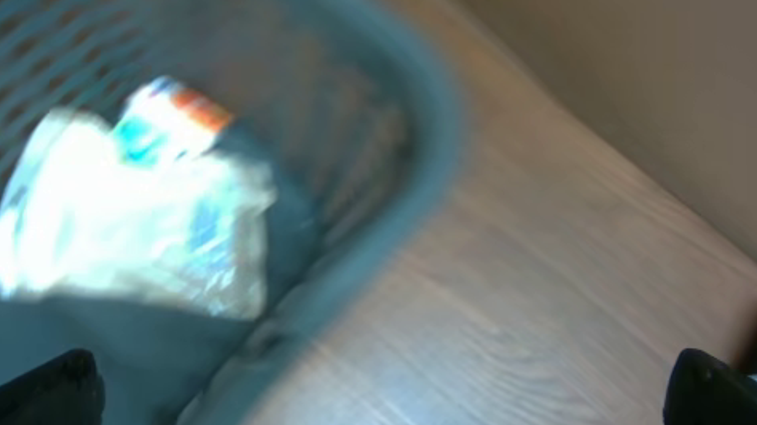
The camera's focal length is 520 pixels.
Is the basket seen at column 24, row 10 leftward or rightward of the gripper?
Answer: left
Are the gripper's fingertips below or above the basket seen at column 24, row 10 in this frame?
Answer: below
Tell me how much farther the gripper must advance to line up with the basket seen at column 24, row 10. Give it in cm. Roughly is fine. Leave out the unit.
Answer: 29
